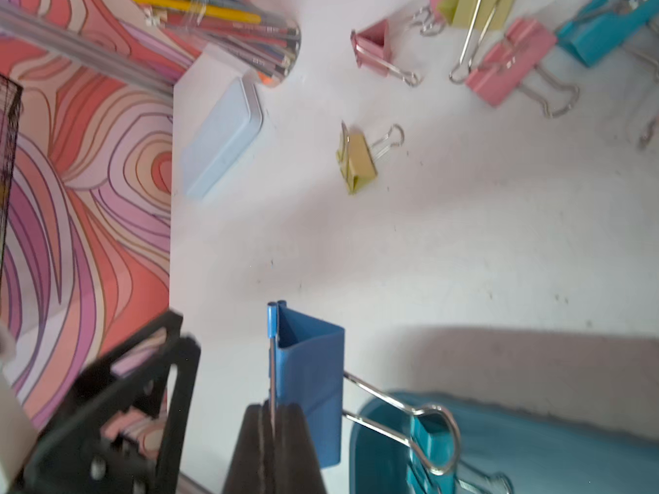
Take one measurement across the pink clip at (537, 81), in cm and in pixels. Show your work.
True size ≈ 7.0 cm
Edge pixels: (494, 46), (570, 109)
Apparent size = √((570 − 494)² + (109 − 46)²) = 99 px
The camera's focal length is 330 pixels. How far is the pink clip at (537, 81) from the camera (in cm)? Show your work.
Depth = focal length × true size / apparent size = 330 × 7.0 / 99 = 23.3 cm
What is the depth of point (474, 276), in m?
0.254
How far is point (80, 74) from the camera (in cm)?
66.8
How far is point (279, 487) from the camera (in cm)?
6.5
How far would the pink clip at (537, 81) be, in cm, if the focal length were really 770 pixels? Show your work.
Depth = focal length × true size / apparent size = 770 × 7.0 / 99 = 54.4 cm
